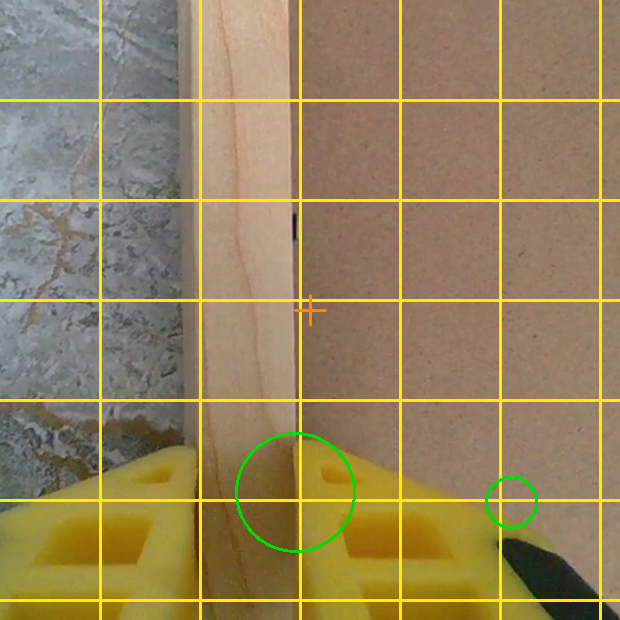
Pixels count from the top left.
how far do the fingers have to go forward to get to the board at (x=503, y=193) 3.8 centimeters
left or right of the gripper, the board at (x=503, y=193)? right
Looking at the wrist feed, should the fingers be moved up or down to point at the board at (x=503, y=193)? up
